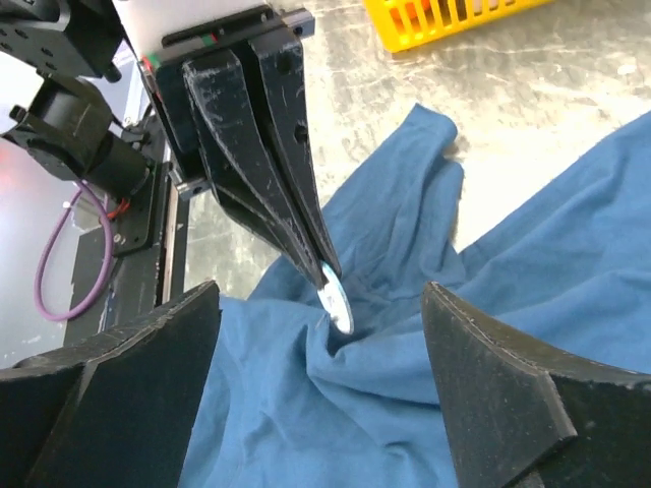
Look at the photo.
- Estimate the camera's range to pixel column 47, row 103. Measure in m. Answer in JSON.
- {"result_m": 0.364}
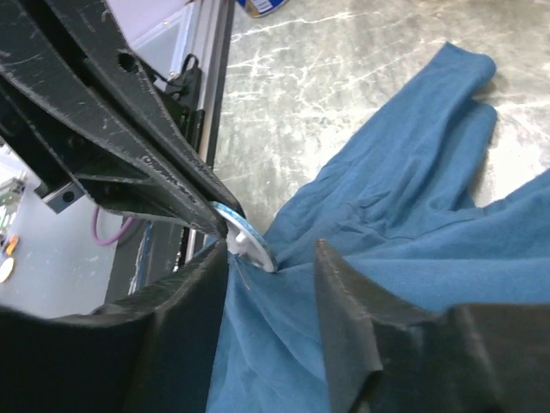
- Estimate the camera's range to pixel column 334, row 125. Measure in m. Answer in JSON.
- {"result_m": 0.333}
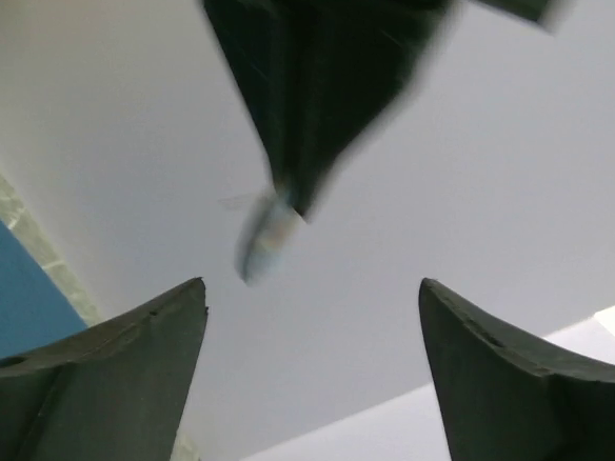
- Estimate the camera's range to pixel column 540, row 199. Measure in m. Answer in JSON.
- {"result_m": 0.691}
